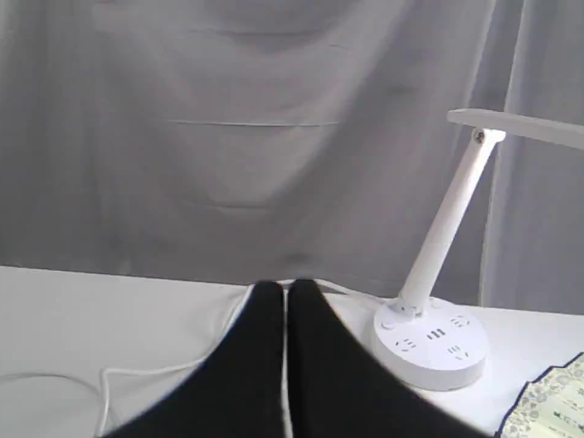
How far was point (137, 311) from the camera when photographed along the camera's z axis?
0.789 metres

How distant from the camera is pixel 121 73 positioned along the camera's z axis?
1.549 meters

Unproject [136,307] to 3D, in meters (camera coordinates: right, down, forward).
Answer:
(-0.225, 0.127, 0.797)

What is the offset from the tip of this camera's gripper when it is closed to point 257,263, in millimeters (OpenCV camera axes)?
(-107, 118, 1613)

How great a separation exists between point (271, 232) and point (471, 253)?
1.933 feet

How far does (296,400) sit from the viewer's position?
0.315 feet

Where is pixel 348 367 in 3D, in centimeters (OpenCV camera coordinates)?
(0.8, 2.2, 8.2)

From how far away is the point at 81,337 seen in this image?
738mm

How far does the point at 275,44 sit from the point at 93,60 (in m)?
0.534

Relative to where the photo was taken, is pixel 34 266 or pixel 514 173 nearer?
pixel 514 173

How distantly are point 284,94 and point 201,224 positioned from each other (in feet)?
1.620

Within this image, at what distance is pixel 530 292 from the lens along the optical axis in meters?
1.617

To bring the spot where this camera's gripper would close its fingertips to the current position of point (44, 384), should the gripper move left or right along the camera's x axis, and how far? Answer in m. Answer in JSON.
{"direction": "left", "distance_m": 0.294}

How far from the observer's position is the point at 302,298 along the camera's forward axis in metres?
0.110

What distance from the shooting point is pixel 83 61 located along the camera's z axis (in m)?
1.550

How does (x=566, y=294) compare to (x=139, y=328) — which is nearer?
(x=139, y=328)

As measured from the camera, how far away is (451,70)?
141.5 cm

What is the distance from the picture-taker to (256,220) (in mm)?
1673

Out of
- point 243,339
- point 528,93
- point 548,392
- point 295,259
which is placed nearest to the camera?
point 243,339

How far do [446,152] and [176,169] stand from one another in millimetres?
785

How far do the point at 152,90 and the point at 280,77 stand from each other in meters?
0.378

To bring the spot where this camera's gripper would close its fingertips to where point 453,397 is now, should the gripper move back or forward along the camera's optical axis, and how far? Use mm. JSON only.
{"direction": "forward", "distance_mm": 550}

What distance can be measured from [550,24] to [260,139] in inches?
31.40

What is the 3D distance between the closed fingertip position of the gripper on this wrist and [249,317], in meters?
0.027

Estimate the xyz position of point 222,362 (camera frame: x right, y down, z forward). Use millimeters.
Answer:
(-10, 21, 83)

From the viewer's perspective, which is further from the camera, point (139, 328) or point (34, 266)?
point (34, 266)

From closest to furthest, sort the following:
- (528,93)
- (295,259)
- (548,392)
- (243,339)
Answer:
(243,339)
(548,392)
(528,93)
(295,259)
